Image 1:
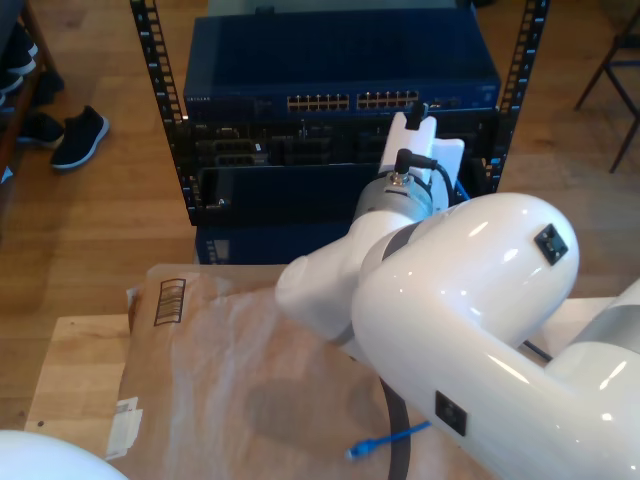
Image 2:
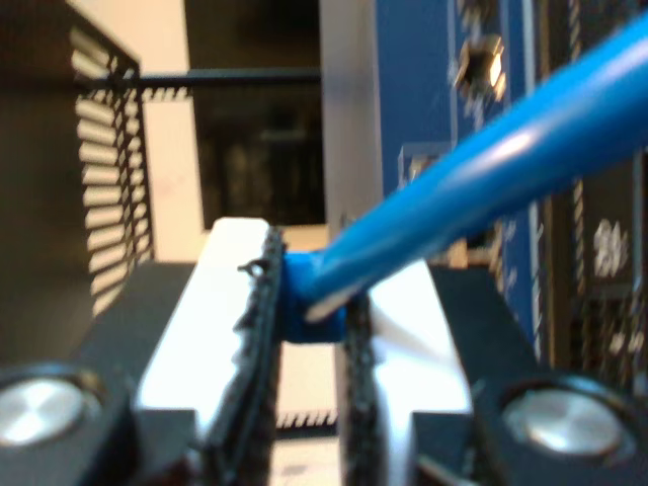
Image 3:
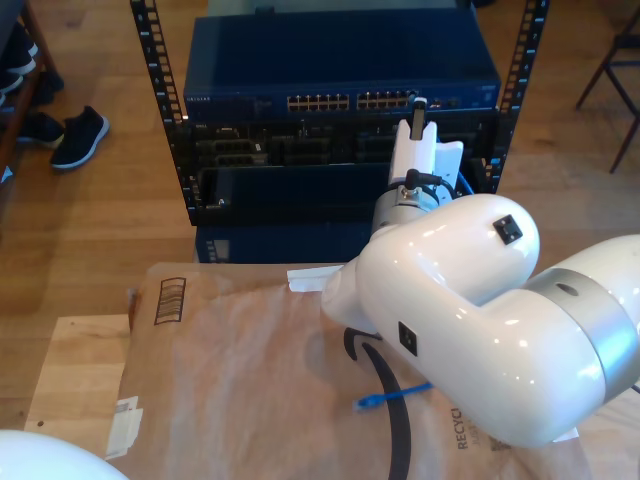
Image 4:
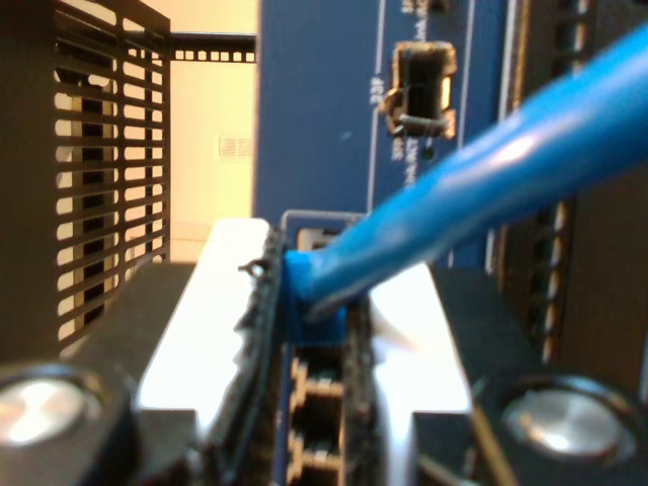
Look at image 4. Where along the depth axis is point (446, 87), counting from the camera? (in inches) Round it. Roughly 5 inches from the viewpoint.
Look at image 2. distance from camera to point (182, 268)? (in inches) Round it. Depth: 4 inches.
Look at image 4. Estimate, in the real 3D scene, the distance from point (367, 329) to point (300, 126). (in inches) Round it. The distance is about 2 inches.
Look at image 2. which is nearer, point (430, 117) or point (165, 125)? Point (430, 117) is closest.
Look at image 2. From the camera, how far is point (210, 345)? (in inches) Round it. Approximately 3 inches.
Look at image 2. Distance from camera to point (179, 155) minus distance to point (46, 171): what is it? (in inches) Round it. Around 95 inches deeper.
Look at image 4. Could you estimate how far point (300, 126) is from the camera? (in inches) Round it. The camera is 5 inches from point (300, 126).
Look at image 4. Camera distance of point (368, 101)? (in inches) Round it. 5 inches.
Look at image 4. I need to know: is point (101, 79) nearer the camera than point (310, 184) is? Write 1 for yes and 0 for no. 0
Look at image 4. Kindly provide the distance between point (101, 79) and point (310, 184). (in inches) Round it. Estimated: 13 inches.
